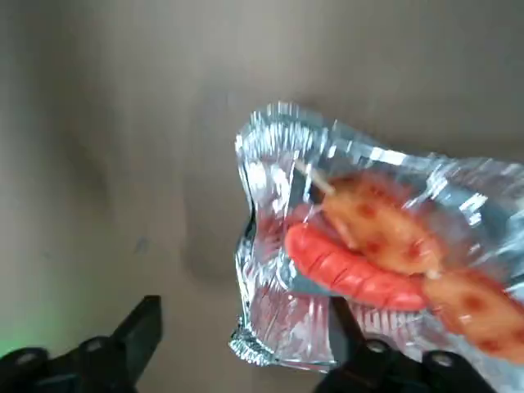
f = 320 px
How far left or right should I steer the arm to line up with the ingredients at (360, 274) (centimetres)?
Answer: Right: 6.1 cm.
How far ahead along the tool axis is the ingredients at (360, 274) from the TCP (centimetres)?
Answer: About 1.8 cm.
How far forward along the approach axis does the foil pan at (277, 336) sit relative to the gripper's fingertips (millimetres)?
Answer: About 21 mm.
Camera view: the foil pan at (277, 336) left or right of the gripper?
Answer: Right.
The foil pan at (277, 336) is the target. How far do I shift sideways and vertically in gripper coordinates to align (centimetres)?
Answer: Right: 1.6 cm / down: 3.0 cm.
